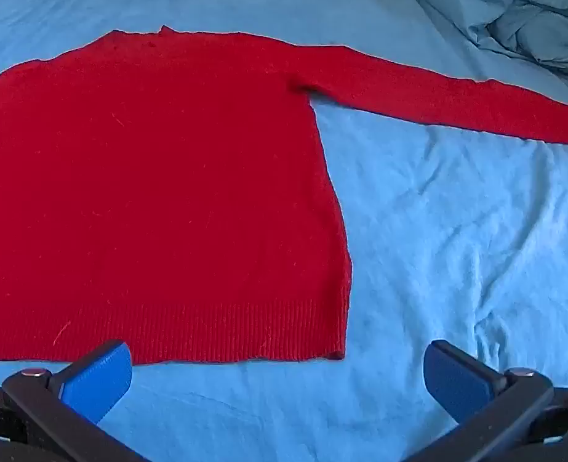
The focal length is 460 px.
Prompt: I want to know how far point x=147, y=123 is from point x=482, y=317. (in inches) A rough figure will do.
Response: About 14in.

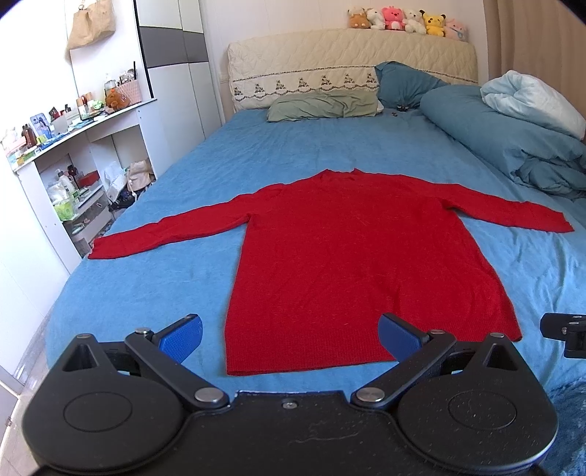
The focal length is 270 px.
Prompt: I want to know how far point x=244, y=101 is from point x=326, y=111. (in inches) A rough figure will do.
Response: About 29in.

